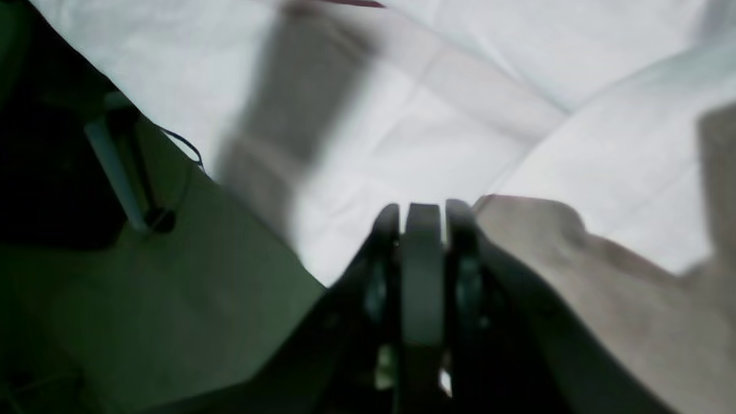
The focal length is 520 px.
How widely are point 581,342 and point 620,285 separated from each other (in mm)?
123

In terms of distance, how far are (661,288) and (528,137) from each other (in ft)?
0.243

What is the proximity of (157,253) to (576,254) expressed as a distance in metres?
1.460

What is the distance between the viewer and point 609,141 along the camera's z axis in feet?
0.559

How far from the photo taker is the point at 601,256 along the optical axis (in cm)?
18.0

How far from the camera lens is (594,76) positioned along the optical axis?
0.607 ft

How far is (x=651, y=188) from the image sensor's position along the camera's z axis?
166mm

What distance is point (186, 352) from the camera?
55.49 inches

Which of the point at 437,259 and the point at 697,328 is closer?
the point at 437,259

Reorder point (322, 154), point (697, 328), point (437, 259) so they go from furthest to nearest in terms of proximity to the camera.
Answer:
point (322, 154) → point (697, 328) → point (437, 259)

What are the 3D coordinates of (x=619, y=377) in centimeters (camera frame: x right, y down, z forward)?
(3.3, 2.2, 6.3)

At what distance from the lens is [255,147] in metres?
0.270

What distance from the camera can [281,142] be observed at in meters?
0.261

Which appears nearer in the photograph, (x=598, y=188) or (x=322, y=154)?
(x=598, y=188)

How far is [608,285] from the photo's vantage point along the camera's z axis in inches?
7.03

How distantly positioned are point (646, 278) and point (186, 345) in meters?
1.405

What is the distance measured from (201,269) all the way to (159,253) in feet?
0.538

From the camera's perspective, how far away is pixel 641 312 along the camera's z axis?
0.568ft

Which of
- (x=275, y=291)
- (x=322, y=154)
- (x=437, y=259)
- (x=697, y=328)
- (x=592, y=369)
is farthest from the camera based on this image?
(x=275, y=291)

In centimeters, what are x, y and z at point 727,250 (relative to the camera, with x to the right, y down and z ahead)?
(12.0, 1.4, 15.9)

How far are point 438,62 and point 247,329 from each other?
3.893 feet

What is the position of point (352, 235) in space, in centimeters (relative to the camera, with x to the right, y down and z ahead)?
(-0.6, 1.3, 23.4)

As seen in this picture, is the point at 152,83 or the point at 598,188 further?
the point at 152,83
